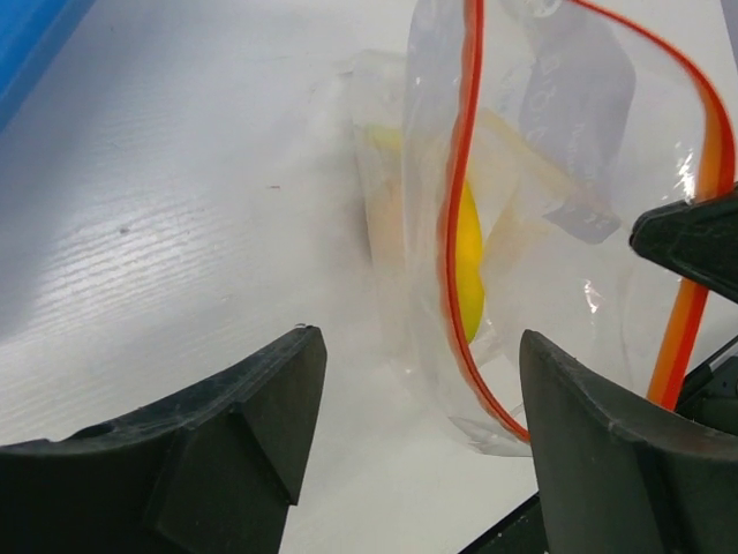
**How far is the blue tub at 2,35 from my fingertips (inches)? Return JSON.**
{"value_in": 6.7}

